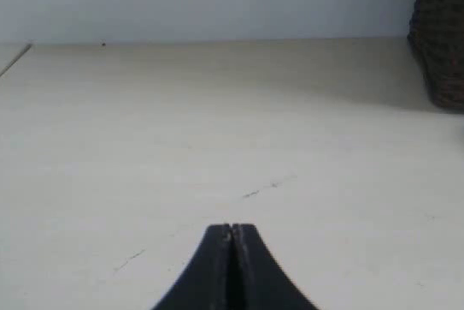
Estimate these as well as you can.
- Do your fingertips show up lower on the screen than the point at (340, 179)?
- Yes.
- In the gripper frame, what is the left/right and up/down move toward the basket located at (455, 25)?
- Slide 9.4 inches to the right and 1.2 inches up.
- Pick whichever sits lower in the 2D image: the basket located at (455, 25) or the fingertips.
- In the 2D image, the fingertips appear lower than the basket located at (455, 25).
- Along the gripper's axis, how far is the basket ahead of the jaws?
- Approx. 14.3 inches.
